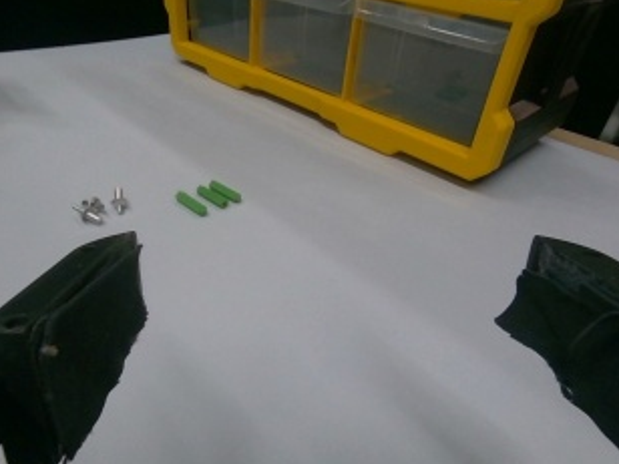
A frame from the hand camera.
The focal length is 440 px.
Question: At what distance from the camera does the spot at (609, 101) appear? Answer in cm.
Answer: 139.4cm

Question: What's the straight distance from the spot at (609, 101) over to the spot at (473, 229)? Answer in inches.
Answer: 56.9in

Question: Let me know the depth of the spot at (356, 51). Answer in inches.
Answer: 13.6in

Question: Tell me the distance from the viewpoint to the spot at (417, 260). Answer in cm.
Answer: 24.7cm

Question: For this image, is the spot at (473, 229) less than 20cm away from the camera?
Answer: no

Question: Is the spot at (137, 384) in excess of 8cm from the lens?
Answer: yes

